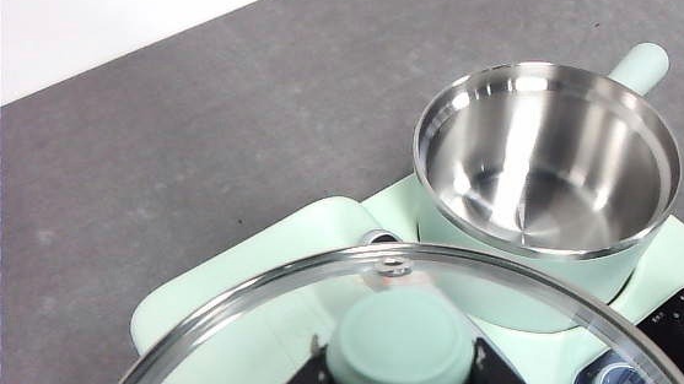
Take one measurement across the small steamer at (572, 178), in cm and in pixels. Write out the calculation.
Real size ≈ 14.4 cm
Opposite edges: (426, 196), (679, 166)
Size in pixels = √((679 − 426)² + (196 − 166)²) = 255 px
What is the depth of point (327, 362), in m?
0.11
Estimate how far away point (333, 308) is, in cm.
17.6
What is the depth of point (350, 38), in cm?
62.8
